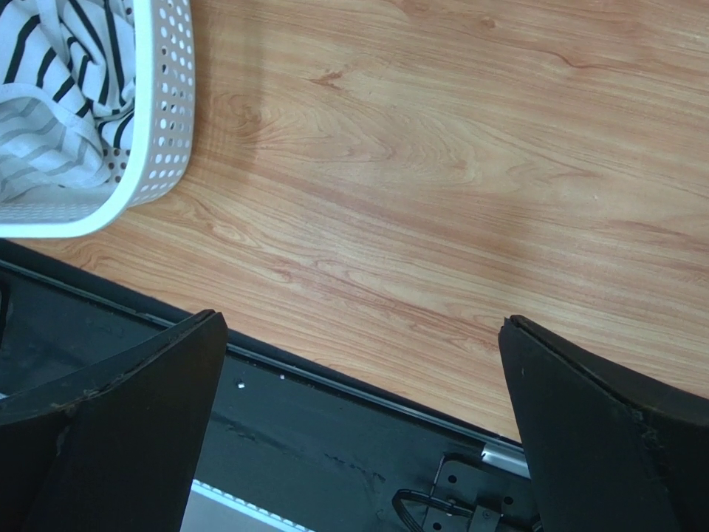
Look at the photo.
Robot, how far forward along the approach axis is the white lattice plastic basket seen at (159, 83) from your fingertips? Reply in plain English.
The approach-axis offset between the TCP and the white lattice plastic basket seen at (159, 83) is 7 inches.
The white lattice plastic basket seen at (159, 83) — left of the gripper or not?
yes
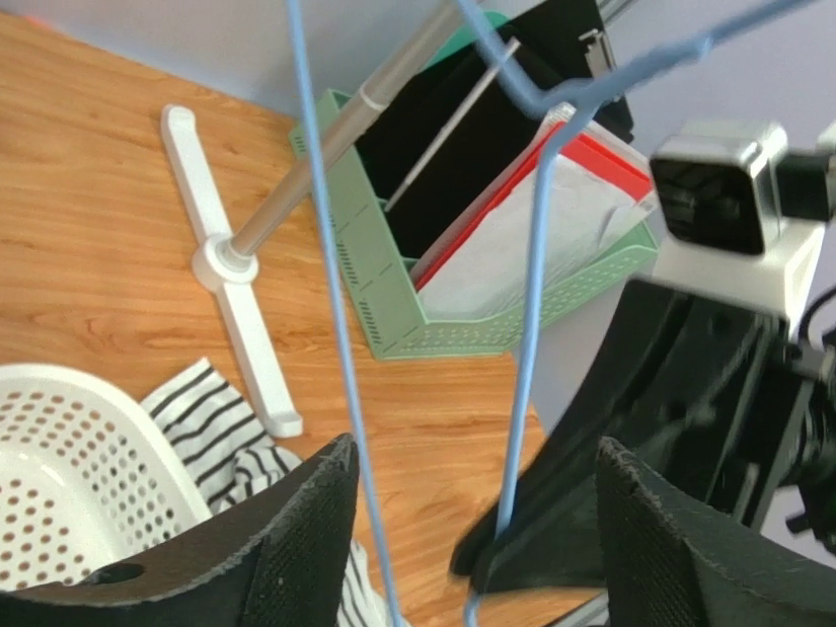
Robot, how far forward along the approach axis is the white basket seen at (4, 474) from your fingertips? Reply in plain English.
The approach-axis offset between the TCP and the white basket seen at (4, 474) is 6 inches.
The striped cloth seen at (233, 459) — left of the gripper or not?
yes
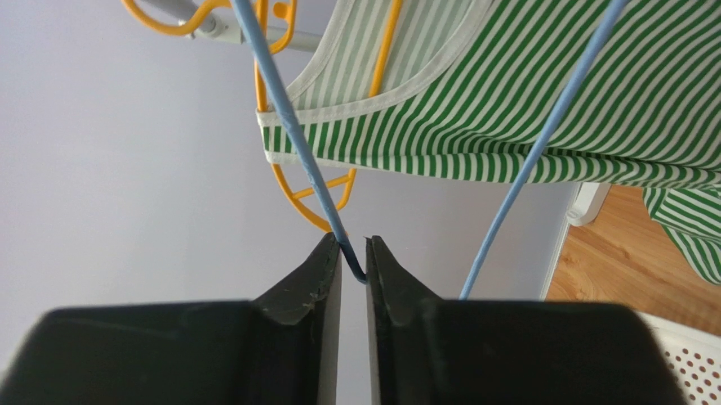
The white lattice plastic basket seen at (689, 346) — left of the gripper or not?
no
